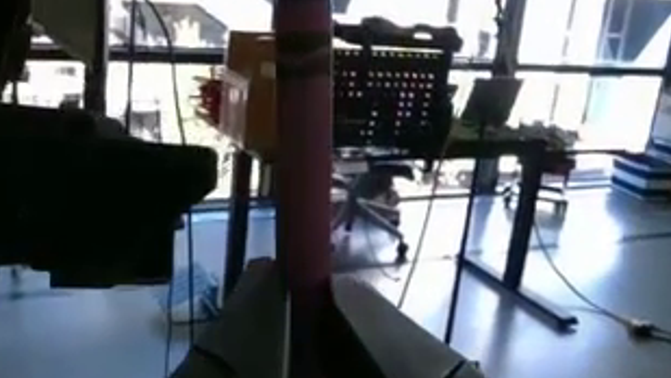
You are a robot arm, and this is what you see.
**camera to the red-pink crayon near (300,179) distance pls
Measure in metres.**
It's 0.10 m away.

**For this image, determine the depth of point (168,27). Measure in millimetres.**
About 3487 mm.

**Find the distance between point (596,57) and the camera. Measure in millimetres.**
The depth is 5214 mm.

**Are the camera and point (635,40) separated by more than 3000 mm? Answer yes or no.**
yes

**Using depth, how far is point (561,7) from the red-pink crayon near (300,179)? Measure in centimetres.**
That's roughly 524 cm.

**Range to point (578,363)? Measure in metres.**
That's 2.88 m.

